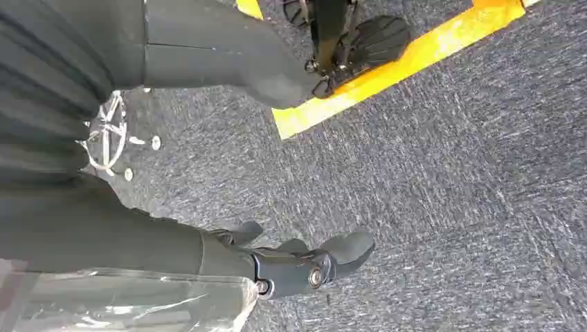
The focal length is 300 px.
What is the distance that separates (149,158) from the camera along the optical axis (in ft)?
3.491

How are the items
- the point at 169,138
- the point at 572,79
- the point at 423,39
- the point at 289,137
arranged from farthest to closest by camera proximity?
the point at 169,138
the point at 289,137
the point at 423,39
the point at 572,79

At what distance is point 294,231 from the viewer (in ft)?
2.441

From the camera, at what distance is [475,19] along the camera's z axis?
544 millimetres

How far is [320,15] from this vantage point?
42.2 cm

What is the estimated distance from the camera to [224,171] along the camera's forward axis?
871 millimetres

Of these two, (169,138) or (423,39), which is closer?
(423,39)

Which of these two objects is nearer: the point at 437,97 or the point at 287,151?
the point at 437,97

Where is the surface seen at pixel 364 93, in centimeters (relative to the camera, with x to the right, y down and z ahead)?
(15.4, -16.5, 65.5)

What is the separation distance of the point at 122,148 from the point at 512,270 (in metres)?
1.245

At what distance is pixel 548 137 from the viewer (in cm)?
49.0

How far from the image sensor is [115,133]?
114.9 centimetres

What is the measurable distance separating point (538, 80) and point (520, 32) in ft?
0.299

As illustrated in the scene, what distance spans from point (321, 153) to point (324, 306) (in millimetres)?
357

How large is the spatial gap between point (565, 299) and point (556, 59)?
390 millimetres

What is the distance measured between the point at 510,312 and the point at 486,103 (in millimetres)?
369

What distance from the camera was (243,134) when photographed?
2.738ft

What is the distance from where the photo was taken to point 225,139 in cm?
87.0

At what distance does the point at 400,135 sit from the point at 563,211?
11.39 inches

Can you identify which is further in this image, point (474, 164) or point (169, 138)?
point (169, 138)

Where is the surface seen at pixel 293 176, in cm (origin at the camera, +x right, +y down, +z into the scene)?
(-0.2, 2.1, 74.8)

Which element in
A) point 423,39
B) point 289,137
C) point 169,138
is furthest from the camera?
point 169,138

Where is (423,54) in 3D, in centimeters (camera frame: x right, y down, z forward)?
(25.7, -22.7, 59.1)
